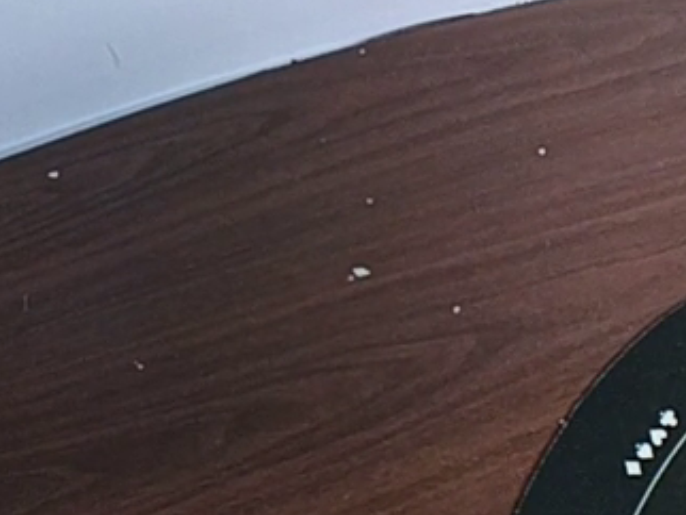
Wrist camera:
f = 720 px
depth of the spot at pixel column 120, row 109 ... 47 cm
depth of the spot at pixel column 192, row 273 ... 39 cm
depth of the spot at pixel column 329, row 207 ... 41 cm
